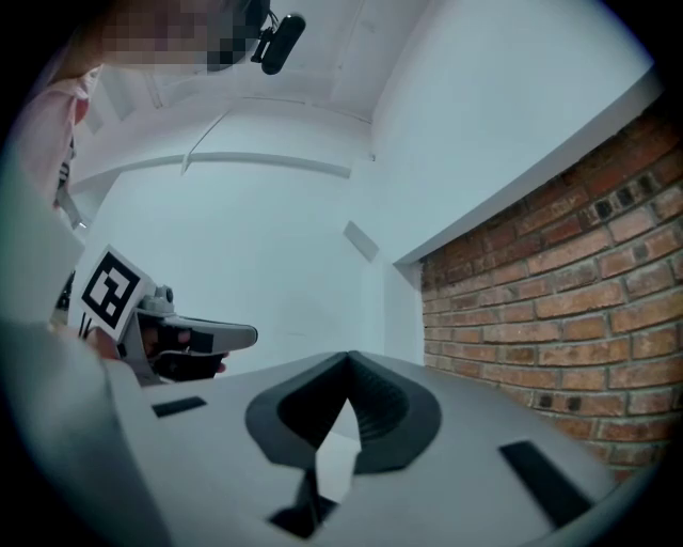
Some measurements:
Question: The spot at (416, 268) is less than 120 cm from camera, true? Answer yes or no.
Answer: yes

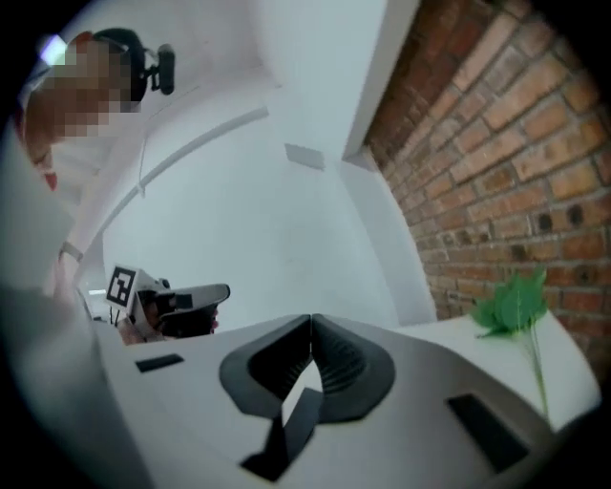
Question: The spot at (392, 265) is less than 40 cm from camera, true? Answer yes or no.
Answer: no

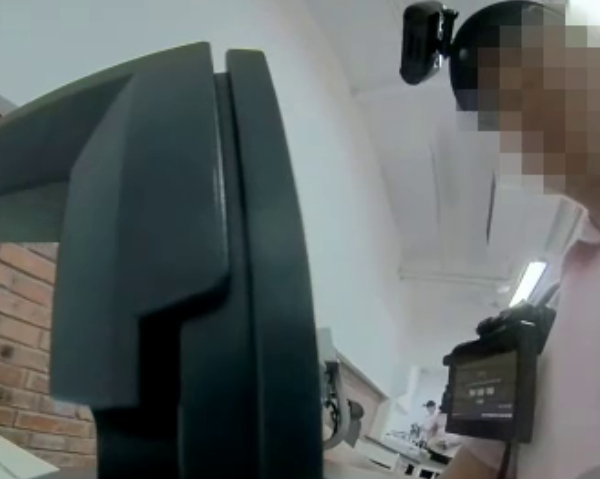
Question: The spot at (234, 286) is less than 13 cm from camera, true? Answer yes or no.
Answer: yes

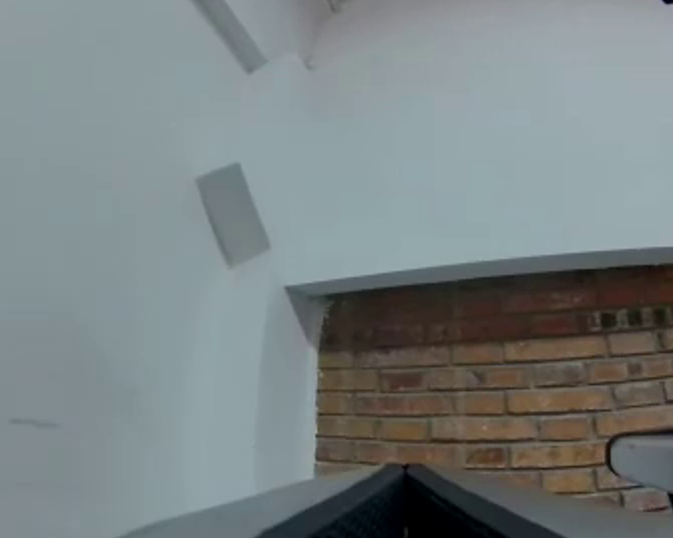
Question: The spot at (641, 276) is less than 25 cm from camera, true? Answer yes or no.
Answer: no

